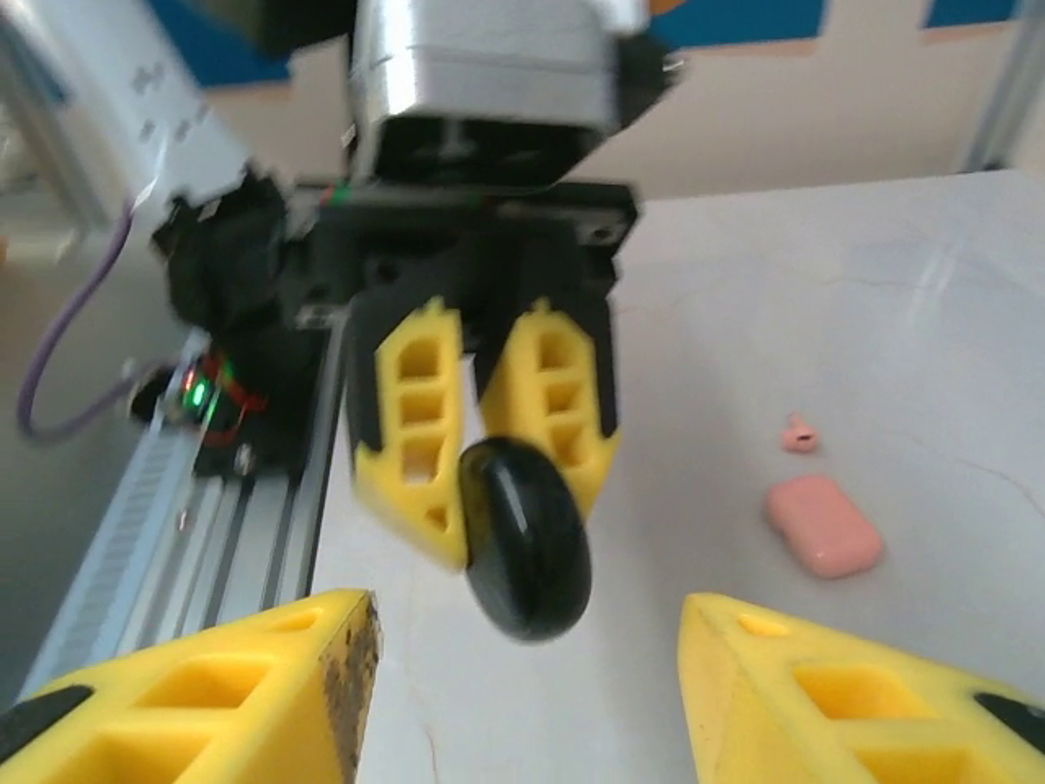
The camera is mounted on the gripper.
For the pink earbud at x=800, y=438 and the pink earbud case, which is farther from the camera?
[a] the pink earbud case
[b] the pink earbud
[b]
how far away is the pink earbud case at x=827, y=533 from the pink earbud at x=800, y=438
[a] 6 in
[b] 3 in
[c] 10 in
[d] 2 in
[b]
